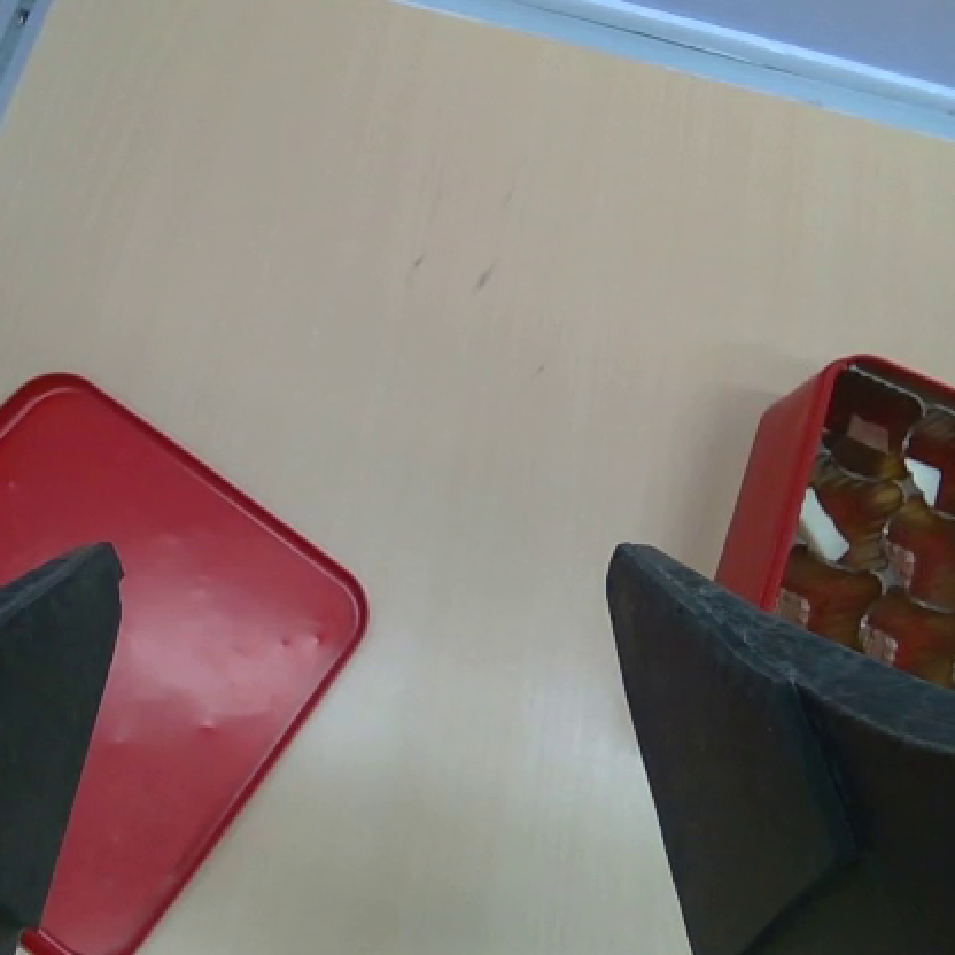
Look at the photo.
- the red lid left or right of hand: Left
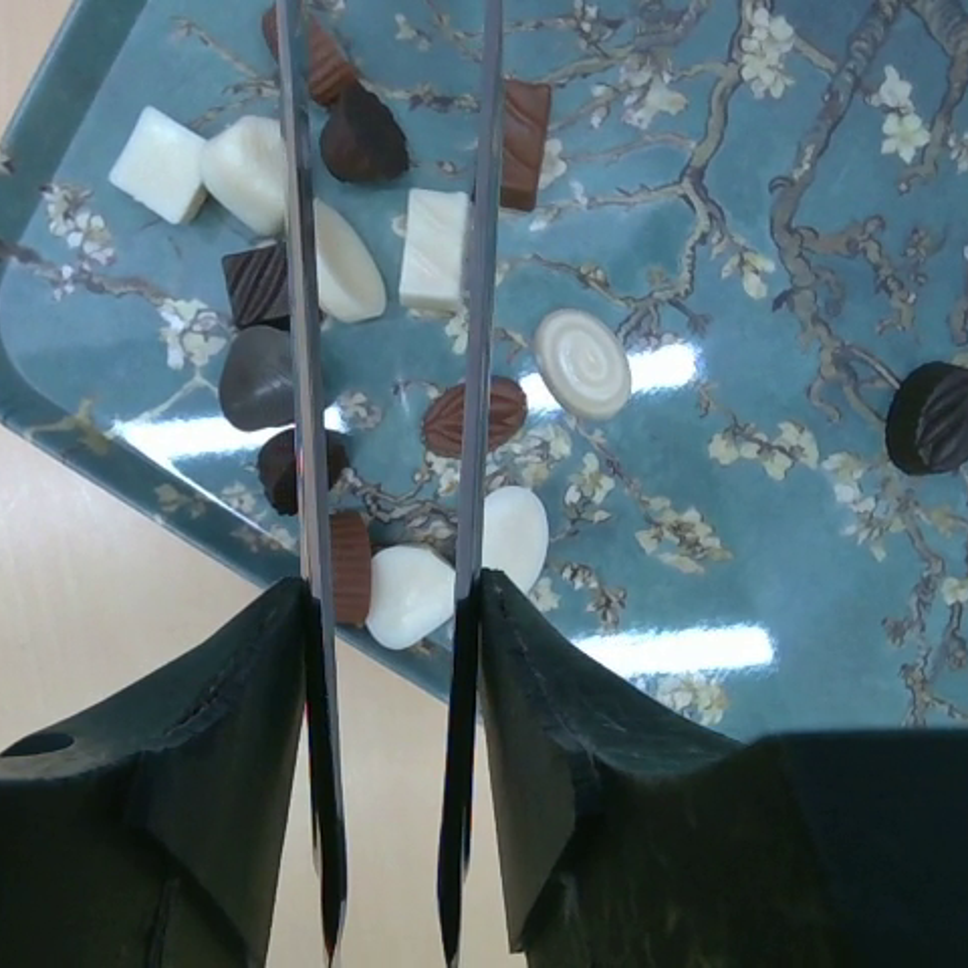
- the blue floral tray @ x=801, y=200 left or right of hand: Right
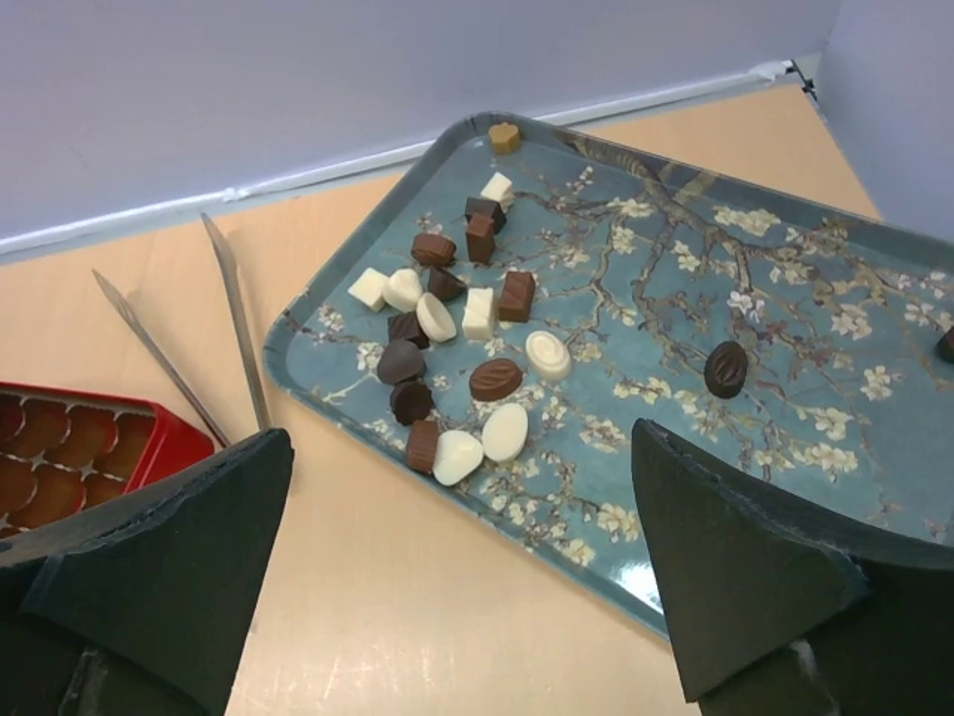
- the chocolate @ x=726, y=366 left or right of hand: Right
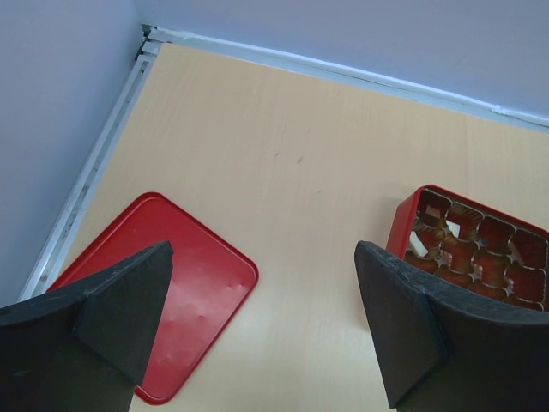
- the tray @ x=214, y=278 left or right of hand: Left
